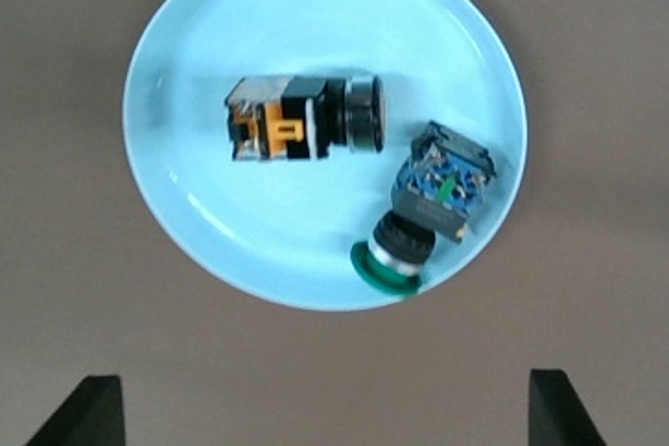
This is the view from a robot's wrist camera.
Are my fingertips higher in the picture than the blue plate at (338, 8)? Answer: no
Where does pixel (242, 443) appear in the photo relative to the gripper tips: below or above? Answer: below
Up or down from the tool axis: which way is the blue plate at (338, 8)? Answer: up
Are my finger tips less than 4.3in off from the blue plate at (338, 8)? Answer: no
